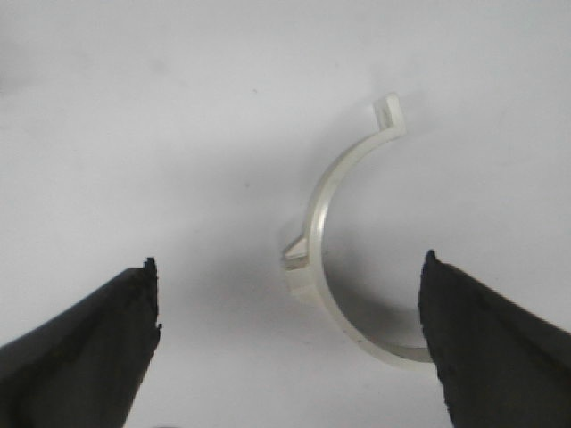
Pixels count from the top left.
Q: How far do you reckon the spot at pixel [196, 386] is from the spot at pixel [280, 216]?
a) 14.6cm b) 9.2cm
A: b)
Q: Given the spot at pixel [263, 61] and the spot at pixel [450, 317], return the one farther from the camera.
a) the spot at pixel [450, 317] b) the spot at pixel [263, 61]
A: b)
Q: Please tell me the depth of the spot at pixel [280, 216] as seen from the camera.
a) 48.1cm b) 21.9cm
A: b)
